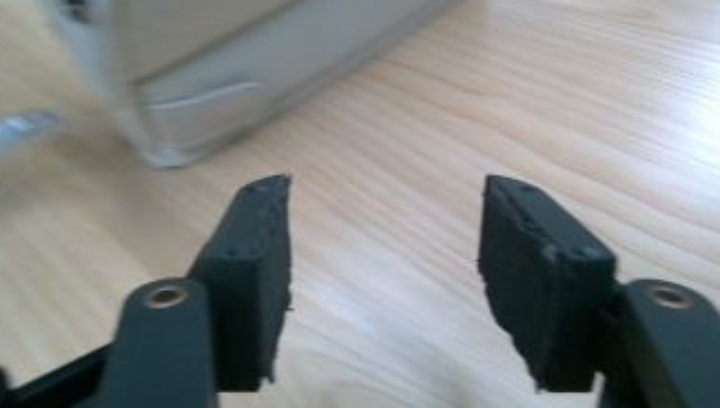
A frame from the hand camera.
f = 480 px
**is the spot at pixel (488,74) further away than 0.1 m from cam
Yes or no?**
Yes

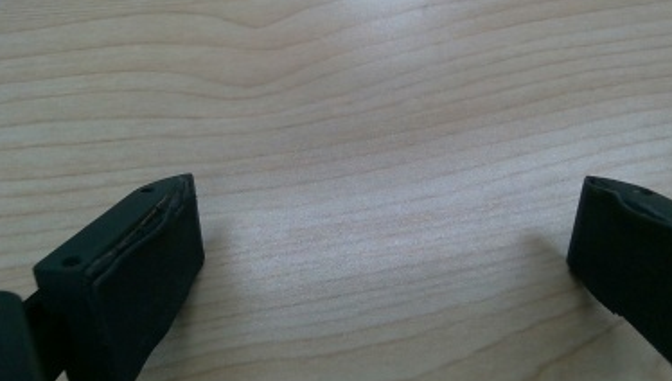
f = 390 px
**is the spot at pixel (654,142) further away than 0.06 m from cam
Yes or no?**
Yes

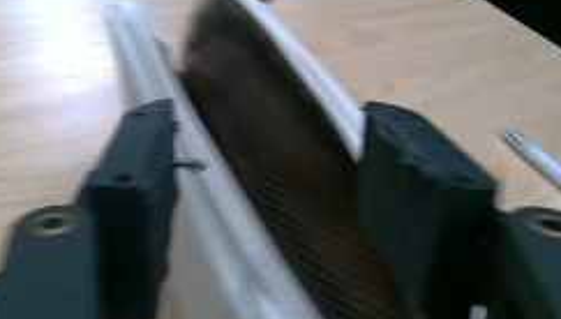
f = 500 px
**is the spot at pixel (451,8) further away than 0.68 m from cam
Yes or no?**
No

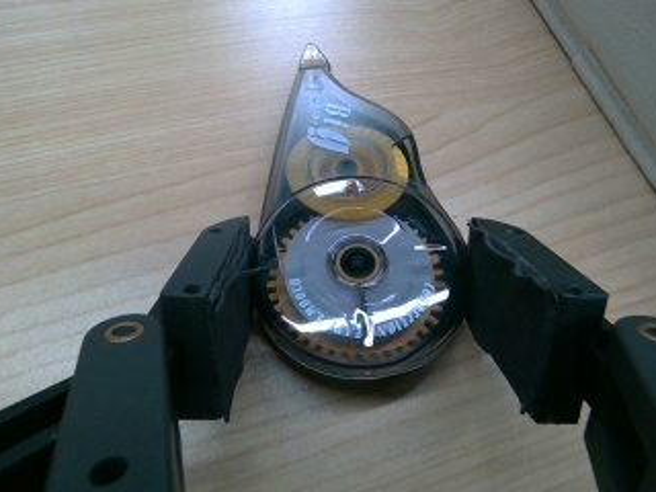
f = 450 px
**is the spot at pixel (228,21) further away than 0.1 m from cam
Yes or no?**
Yes

